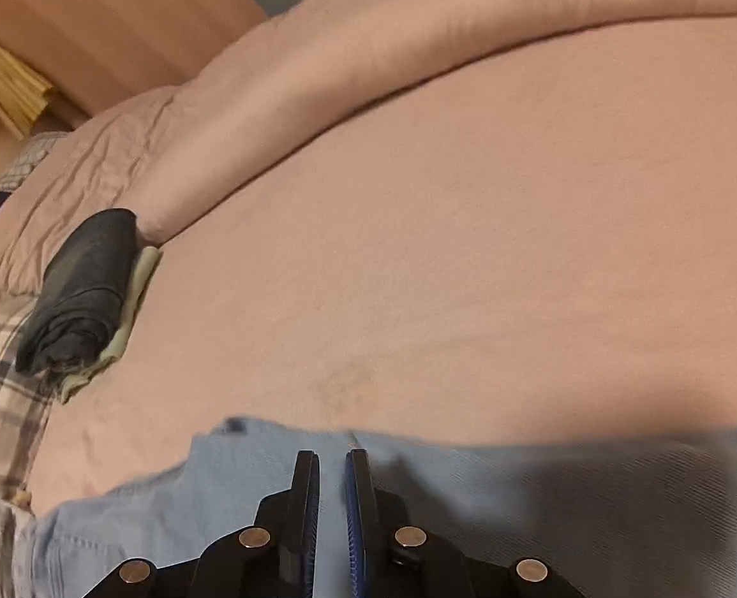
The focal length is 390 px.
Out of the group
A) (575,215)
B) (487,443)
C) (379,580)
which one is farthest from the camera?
(575,215)

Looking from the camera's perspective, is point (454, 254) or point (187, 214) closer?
point (454, 254)

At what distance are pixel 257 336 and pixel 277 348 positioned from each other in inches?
1.12

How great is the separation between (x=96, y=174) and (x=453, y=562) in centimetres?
98.9

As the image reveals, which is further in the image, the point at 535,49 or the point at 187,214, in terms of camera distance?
the point at 187,214

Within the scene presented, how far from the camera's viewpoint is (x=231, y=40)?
93.0 centimetres

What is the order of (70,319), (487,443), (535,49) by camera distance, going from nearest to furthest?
(487,443) → (535,49) → (70,319)

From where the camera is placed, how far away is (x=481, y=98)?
0.917 feet

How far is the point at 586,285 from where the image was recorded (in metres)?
0.15

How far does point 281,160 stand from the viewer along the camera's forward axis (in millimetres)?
425

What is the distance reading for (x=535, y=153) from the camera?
0.701 feet

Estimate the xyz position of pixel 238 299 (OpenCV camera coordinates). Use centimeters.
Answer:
(-10.2, -0.1, 30.2)

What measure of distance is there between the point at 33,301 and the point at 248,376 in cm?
68.8

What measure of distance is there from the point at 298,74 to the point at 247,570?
0.41 metres

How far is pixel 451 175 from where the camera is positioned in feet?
0.80

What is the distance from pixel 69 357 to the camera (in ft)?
1.26

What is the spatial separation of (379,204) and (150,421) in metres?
0.25

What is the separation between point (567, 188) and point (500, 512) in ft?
0.53

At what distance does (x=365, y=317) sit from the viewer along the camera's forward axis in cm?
21.1

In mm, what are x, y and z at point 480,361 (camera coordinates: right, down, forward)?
(46, 25, 157)

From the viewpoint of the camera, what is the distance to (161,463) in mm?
239

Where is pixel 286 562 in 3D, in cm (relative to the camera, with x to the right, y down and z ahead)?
(-1.6, 5.4, 6.7)

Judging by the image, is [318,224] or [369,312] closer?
[369,312]
